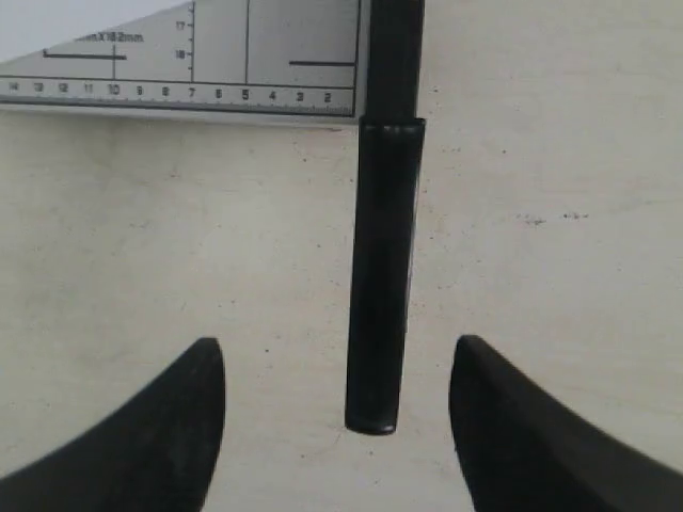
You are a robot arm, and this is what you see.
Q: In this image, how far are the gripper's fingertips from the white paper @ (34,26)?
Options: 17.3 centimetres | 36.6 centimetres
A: 17.3 centimetres
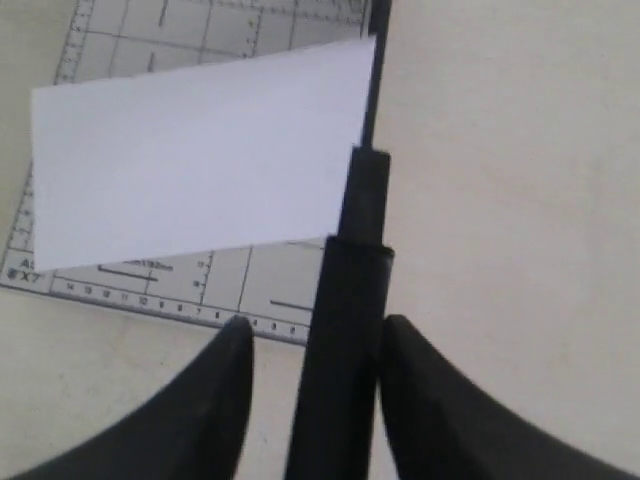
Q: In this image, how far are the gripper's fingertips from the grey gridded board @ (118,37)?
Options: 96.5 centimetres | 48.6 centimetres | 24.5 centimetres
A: 24.5 centimetres
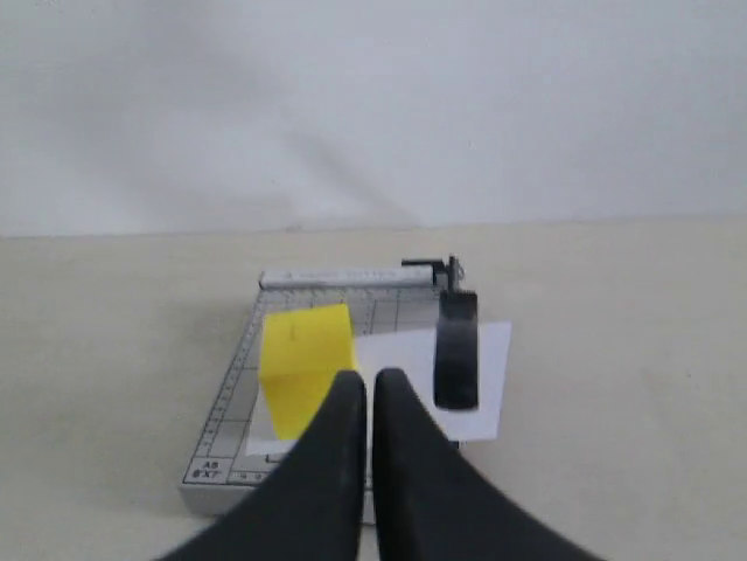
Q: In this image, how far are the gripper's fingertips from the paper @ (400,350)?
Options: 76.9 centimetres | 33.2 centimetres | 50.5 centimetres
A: 33.2 centimetres
